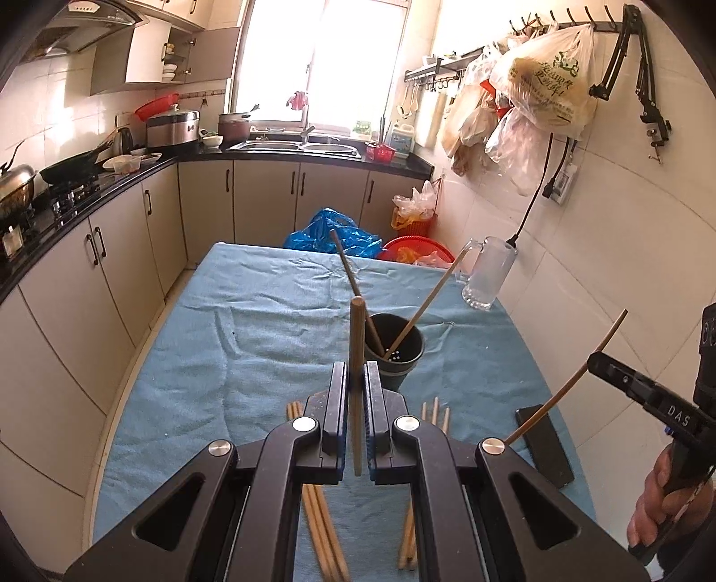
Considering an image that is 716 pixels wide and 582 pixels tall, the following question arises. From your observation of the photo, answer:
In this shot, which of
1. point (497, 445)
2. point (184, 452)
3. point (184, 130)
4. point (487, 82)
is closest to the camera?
point (497, 445)

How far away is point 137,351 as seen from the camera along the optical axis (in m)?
1.02

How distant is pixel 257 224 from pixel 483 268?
4.292 ft

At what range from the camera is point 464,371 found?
1.422ft

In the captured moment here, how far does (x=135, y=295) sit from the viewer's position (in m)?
0.99

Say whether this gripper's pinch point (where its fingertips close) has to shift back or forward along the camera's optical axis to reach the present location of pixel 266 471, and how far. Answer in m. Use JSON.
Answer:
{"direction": "back", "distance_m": 0.073}

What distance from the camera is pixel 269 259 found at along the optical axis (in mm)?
581

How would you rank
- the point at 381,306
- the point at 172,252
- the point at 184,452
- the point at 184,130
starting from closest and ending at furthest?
the point at 184,452 < the point at 381,306 < the point at 184,130 < the point at 172,252

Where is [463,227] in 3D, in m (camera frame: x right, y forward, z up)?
(0.442, 1.048, 0.294)

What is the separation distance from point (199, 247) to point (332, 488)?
1.69 m

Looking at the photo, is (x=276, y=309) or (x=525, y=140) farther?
(x=525, y=140)

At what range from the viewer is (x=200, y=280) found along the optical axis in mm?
482

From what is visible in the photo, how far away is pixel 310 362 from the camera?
1.296 ft

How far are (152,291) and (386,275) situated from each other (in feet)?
4.16

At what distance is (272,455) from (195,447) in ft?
0.93

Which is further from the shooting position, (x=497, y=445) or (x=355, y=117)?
(x=355, y=117)

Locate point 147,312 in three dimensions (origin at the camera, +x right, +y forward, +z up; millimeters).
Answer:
(-1078, 1122, -73)

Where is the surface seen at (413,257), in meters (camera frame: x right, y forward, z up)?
(0.225, 1.054, 0.162)

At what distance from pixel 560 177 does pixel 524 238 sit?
22.6 cm

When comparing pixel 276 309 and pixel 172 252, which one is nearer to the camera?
pixel 276 309

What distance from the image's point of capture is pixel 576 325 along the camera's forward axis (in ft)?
1.61

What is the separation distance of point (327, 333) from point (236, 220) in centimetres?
130.2

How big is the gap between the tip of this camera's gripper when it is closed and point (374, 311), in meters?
0.38

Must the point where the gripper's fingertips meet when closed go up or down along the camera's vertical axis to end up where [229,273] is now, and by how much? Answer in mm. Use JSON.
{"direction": "up", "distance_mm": 85}

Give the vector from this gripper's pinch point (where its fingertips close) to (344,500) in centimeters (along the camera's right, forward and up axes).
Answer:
(-1.3, 11.6, -19.0)

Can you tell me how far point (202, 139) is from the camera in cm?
125.4

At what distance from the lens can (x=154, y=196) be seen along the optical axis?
1.02m
